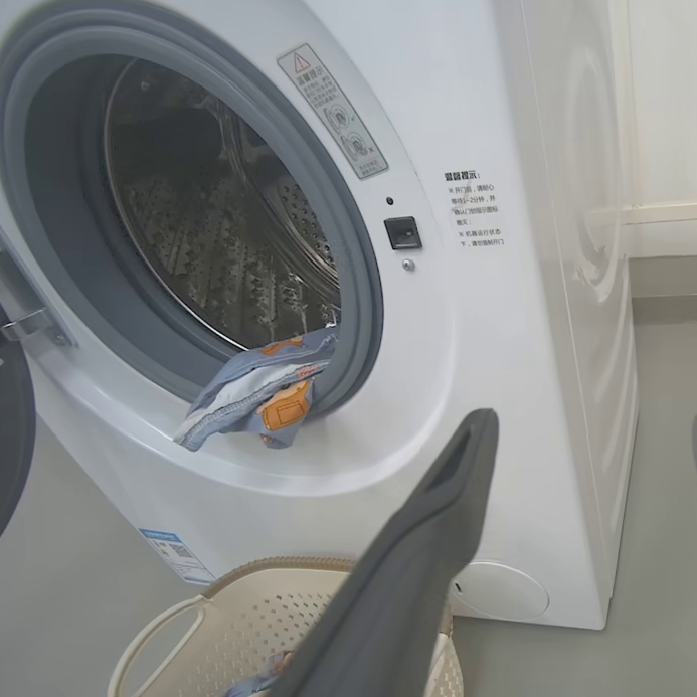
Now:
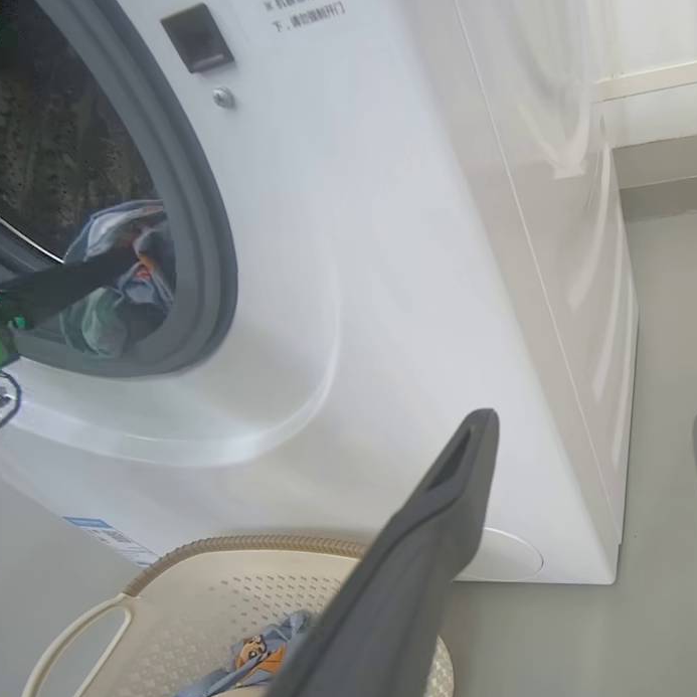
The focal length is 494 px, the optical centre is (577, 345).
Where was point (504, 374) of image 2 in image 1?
[544, 446]
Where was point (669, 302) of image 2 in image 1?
[666, 398]
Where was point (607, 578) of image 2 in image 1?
[600, 624]
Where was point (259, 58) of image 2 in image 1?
[448, 252]
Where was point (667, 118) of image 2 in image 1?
[676, 241]
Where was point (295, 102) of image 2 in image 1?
[461, 276]
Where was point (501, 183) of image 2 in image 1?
[565, 324]
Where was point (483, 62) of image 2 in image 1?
[564, 252]
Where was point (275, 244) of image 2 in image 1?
[411, 345]
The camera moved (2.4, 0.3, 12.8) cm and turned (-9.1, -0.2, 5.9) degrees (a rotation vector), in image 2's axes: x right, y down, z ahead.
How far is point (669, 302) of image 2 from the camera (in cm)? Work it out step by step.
In image 1: (666, 398)
Lens distortion: small
With the camera's turn undone = (666, 398) rotated by (9.1, 0.2, -5.9) degrees = (668, 310)
Disparity in y = 310 − 302 = 8 px, too small to triangulate
Depth ≈ 72.8 cm
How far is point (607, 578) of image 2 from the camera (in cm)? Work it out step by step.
In image 1: (600, 624)
Lens distortion: small
With the camera's turn undone = (600, 624) rotated by (9.1, 0.2, -5.9) degrees = (623, 525)
Disparity in y = 525 − 578 = -53 px
Pixels from centre = 525 − 345 = 180 px
Depth = (focal length × move down − pixels from centre × move ahead) / disparity = (494 × 0.3 − 180 × 12.8) / (-53) = (148.2 − 2304) / (-53) = -2155.8 / (-53) = 40.7 cm
